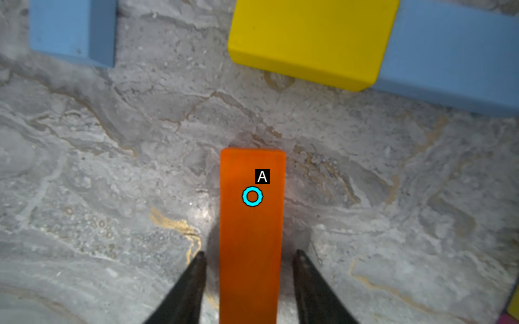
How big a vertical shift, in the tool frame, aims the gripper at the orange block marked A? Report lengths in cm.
4.1 cm up
